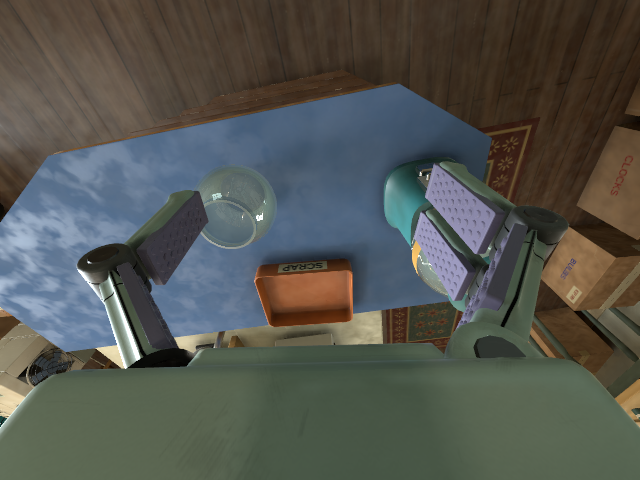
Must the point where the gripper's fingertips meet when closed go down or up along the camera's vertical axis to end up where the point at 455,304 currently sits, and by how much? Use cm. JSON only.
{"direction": "down", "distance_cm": 8.9}

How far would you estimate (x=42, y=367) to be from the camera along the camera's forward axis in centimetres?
136.8

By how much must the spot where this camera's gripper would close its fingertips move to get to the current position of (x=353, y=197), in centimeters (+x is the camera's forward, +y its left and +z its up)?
(31.6, -6.2, 5.9)

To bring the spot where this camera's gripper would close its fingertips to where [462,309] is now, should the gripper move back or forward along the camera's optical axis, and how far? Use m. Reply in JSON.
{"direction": "forward", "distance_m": 0.155}

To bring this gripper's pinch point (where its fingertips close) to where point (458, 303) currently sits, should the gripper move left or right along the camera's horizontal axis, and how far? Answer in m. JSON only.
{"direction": "right", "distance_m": 0.156}

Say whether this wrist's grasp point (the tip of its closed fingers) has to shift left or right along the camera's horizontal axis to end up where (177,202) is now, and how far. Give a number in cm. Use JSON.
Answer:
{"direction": "left", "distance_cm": 6.1}

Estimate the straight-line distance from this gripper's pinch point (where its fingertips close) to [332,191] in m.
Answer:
0.317

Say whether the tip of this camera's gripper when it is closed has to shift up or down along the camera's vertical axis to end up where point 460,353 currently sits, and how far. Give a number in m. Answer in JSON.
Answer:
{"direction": "down", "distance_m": 0.036}

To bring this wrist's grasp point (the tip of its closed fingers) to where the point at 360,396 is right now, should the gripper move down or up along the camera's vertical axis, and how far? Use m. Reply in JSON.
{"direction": "down", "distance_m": 0.038}

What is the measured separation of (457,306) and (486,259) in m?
0.067

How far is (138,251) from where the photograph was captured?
0.087 metres

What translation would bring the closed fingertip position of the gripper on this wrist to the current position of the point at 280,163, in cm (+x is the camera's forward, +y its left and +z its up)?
(27.7, 6.1, 10.7)

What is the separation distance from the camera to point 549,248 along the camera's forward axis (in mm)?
76

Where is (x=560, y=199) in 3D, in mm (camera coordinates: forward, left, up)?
(1429, -1372, 231)

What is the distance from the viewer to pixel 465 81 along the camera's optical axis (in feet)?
3.526

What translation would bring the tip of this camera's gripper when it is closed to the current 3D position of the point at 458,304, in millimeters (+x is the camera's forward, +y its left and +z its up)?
(148, -156, -88)

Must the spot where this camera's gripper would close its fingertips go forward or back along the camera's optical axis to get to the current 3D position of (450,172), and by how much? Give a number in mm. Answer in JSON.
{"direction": "back", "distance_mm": 20}

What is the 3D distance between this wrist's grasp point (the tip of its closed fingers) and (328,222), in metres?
0.347
